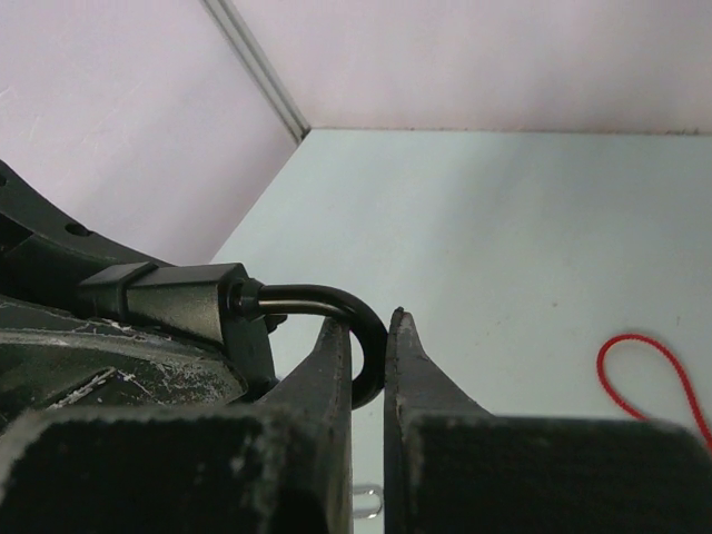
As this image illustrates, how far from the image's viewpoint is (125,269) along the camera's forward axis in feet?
0.522

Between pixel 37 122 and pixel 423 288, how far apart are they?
1.750ft

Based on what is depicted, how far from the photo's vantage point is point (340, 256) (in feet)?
2.124

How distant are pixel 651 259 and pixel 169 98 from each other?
69.6cm

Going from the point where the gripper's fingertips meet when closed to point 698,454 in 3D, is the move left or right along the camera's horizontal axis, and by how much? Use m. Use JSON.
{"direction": "right", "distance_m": 0.020}

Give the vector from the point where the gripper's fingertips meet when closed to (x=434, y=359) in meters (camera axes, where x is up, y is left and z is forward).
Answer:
(-0.078, -0.077, 0.341)

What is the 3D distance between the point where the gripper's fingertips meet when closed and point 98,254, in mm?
99

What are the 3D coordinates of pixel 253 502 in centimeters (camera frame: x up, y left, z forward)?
(-1.5, 0.7, 3.1)

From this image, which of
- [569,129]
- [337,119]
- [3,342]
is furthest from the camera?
[337,119]

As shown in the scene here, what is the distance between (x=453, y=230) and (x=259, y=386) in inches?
18.81

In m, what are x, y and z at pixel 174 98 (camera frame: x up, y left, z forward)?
(0.264, 0.284, 0.756)

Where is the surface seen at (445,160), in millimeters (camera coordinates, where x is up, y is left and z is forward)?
(150, -127, 674)

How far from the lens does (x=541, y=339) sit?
451 millimetres

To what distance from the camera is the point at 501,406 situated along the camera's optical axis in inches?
16.94

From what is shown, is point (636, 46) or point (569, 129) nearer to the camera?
point (636, 46)

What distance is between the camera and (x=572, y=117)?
0.583 m

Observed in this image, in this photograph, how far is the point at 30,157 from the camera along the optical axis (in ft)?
2.037

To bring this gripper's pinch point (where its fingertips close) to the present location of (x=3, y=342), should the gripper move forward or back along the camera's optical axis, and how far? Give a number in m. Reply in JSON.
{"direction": "back", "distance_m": 0.024}

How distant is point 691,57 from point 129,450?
0.598 meters

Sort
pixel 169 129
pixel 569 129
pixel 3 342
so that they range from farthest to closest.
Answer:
1. pixel 169 129
2. pixel 569 129
3. pixel 3 342

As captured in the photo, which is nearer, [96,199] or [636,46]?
[636,46]

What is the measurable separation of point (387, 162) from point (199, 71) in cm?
34.5

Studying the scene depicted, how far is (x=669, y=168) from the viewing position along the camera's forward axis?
0.504m

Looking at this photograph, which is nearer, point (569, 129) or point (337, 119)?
point (569, 129)

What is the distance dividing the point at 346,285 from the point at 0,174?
0.452 meters

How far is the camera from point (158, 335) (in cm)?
13.7

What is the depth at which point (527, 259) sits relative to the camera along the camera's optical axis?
513mm
